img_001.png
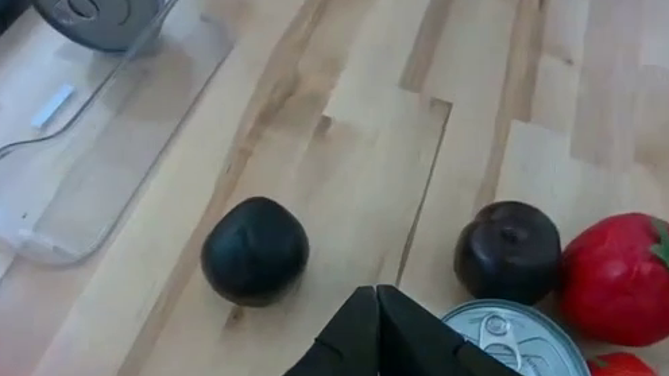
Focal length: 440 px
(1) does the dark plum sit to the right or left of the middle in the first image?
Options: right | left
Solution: right
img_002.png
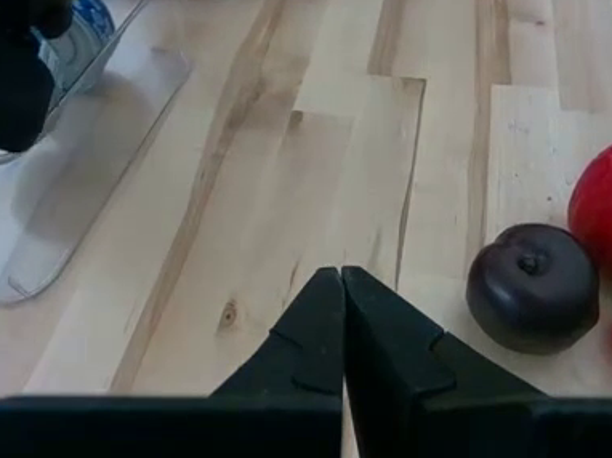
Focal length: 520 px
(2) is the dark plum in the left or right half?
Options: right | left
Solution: right
